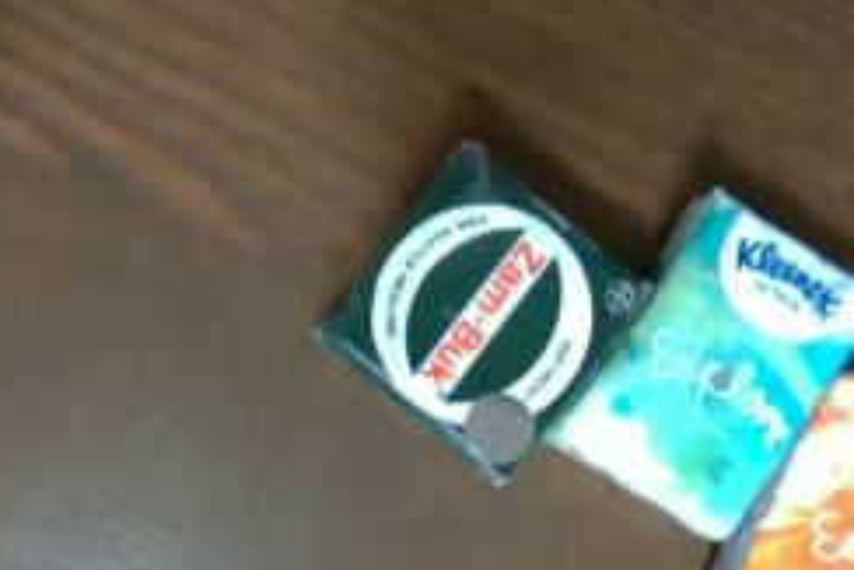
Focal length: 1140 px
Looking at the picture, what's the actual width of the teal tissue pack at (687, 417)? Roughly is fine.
5 centimeters
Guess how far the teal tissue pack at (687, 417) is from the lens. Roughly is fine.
28 centimeters
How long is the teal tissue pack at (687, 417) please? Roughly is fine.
7 centimeters
